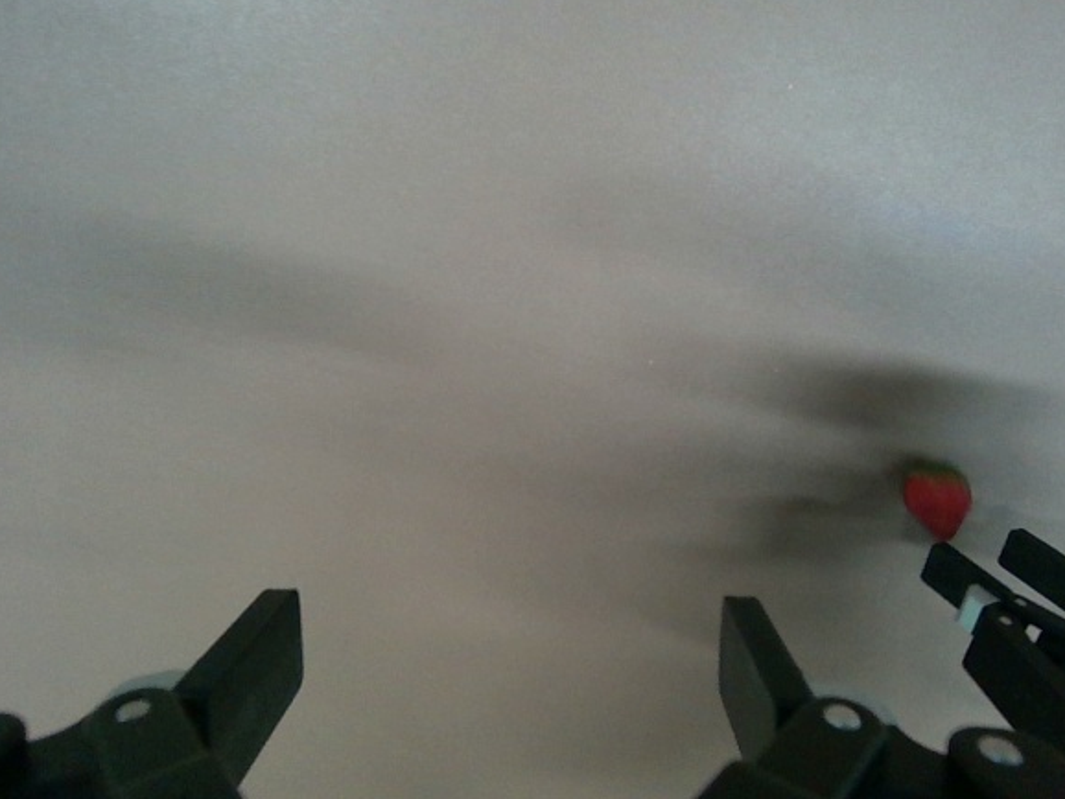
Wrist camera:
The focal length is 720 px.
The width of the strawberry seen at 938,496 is 4 centimetres.
